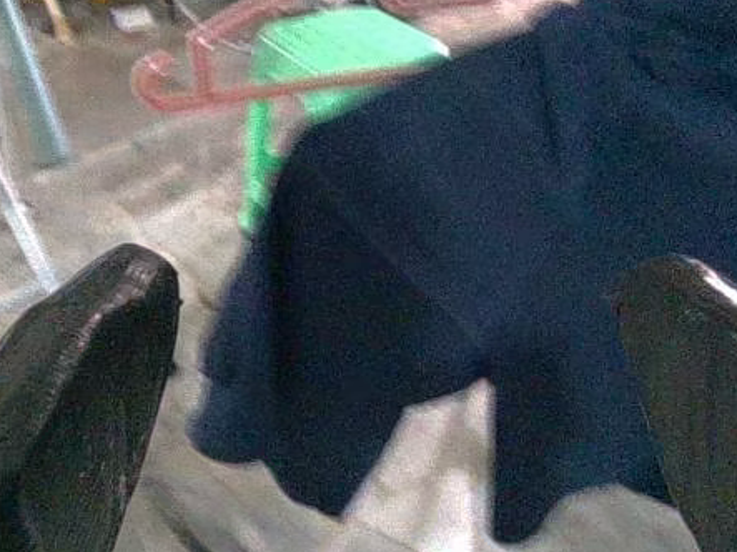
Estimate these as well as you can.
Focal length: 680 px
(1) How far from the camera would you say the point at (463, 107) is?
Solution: 29.5 cm
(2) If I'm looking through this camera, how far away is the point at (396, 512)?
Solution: 93.0 cm
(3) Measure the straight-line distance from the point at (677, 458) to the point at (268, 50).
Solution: 115.2 cm
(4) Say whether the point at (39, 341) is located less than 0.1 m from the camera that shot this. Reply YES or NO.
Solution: YES
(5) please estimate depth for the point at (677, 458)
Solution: 9.0 cm
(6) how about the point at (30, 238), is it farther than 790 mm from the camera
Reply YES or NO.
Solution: YES
